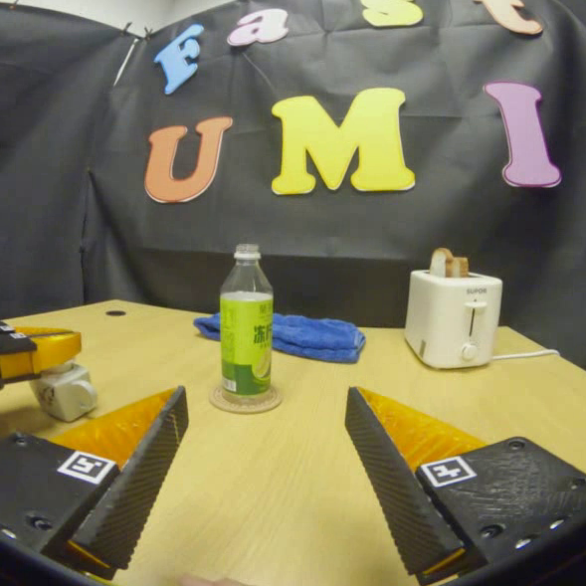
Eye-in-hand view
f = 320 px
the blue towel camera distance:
53.6cm
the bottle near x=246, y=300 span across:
5.7cm
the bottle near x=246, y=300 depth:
33.6cm
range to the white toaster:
41.2cm
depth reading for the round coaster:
34.0cm
